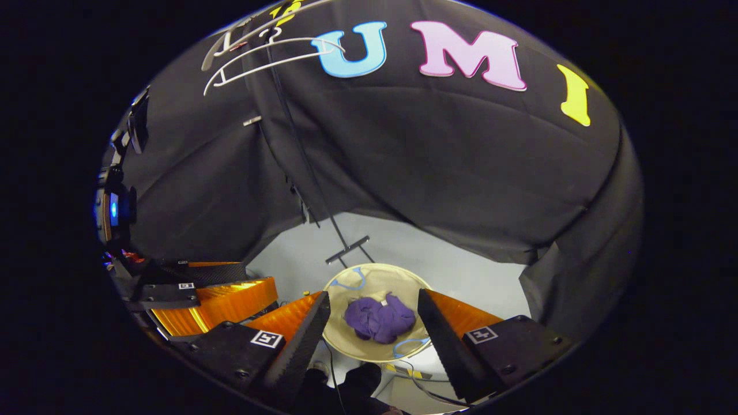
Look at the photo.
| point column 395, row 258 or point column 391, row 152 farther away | Point column 395, row 258. |
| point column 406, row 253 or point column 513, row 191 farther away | Point column 406, row 253. |
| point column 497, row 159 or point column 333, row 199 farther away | Point column 333, row 199. |
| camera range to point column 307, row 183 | 1.04 metres. |
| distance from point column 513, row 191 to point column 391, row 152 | 0.52 metres. |
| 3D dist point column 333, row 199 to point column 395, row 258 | 0.56 metres. |
